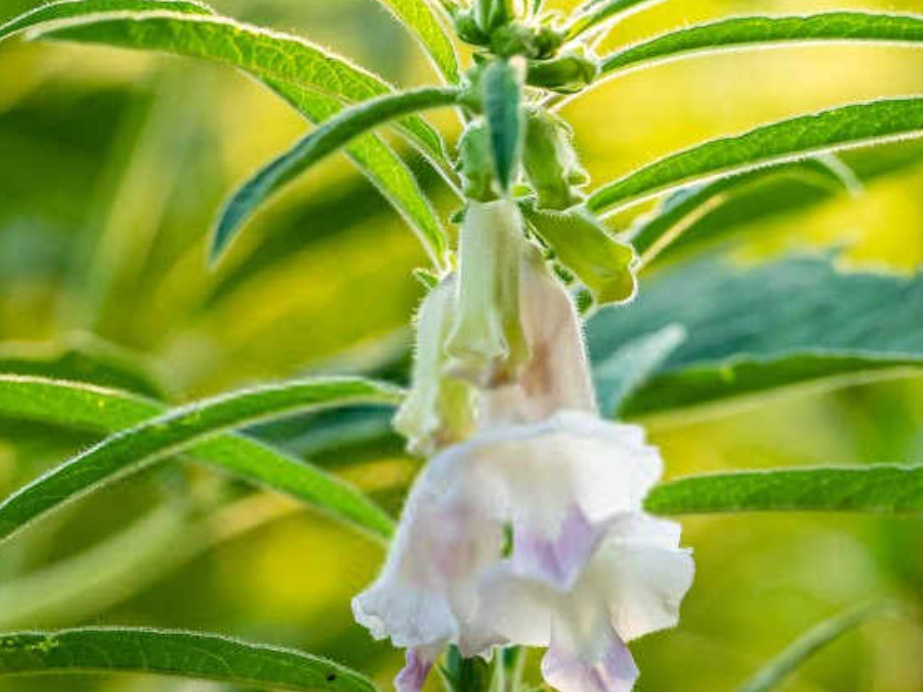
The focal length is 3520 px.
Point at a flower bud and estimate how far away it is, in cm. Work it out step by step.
Position in the image: (488, 295)
Endpoints: (479, 383), (496, 200)
Apparent size = √((496 − 479)² + (383 − 200)²) = 184 px
Real size ≈ 1.9 cm
Distance from the camera = focal length × real size ÷ apparent size = 3520 × 1.9 ÷ 184 = 36.3 cm
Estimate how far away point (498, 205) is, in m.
0.373
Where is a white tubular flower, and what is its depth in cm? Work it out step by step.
Position in the image: (533, 556)
Endpoints: (355, 599), (674, 521)
Apparent size = √((674 − 355)² + (599 − 521)²) = 328 px
Real size ≈ 3.4 cm
Distance from the camera = focal length × real size ÷ apparent size = 3520 × 3.4 ÷ 328 = 36.5 cm
